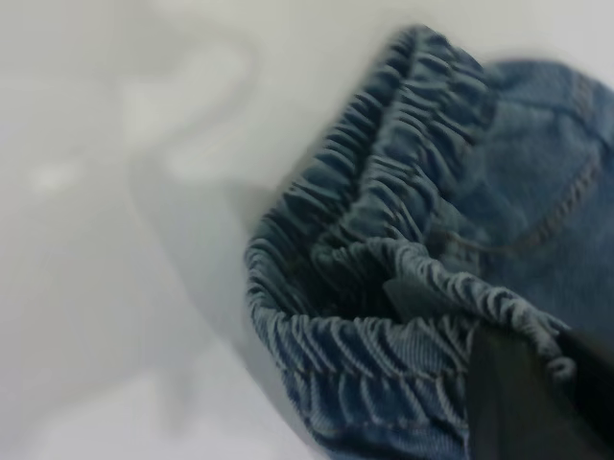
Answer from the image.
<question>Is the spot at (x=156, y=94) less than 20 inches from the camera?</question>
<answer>yes</answer>
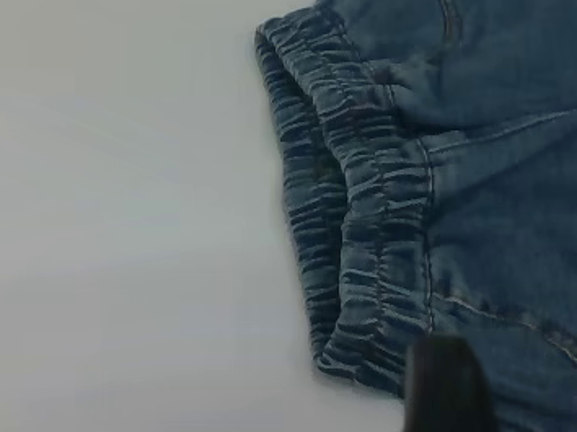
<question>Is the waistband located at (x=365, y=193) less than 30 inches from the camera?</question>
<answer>yes</answer>
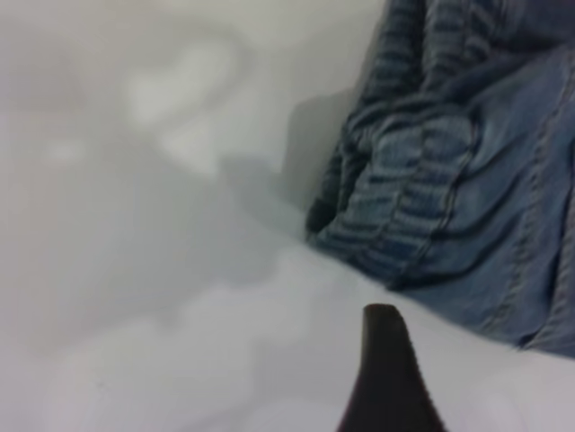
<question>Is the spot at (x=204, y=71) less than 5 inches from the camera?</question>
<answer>no</answer>
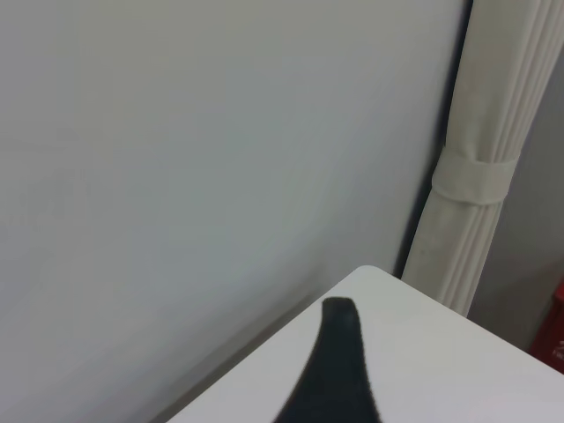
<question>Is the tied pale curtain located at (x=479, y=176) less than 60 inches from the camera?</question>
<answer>yes</answer>
